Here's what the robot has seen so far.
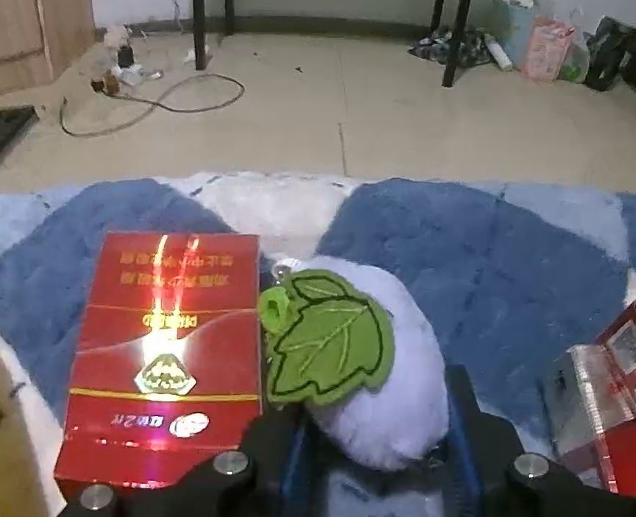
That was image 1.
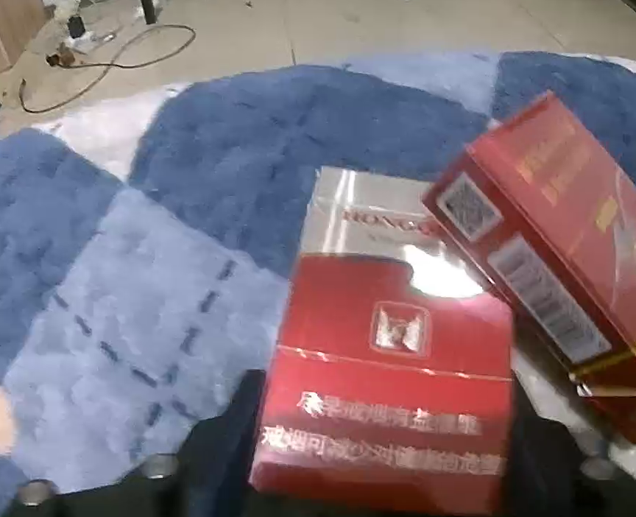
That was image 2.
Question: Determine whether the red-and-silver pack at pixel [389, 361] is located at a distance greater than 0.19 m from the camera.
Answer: nope

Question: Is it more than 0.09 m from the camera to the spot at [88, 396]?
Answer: yep

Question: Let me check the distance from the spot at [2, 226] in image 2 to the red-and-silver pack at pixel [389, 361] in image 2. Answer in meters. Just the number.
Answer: 0.167

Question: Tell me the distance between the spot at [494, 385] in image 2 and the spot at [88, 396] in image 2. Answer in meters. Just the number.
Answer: 0.112

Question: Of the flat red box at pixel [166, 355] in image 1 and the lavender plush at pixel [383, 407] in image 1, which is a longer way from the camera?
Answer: flat red box

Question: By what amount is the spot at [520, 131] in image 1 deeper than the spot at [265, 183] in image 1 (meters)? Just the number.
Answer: 1.083

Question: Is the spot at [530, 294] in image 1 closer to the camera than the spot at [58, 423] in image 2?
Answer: nope

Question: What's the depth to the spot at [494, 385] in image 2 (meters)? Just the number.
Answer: 0.089

